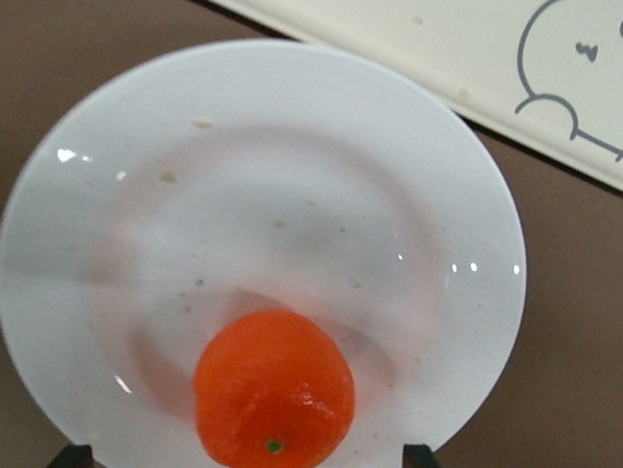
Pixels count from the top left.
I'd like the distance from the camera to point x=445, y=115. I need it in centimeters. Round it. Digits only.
20
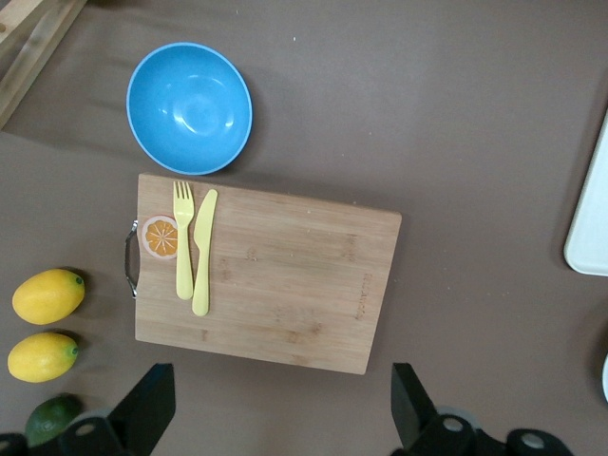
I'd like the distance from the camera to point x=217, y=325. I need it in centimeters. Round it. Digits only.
50
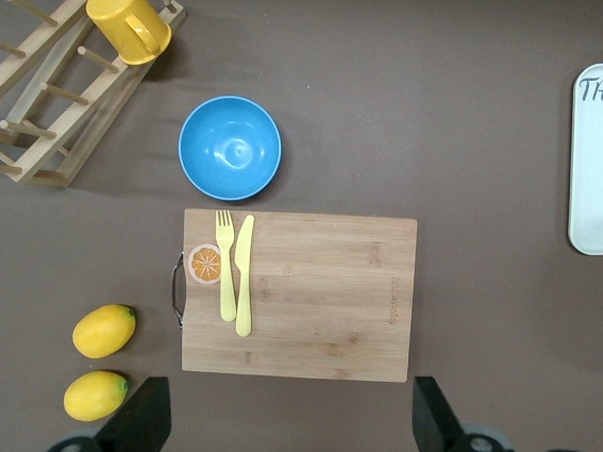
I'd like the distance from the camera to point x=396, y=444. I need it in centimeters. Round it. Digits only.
60
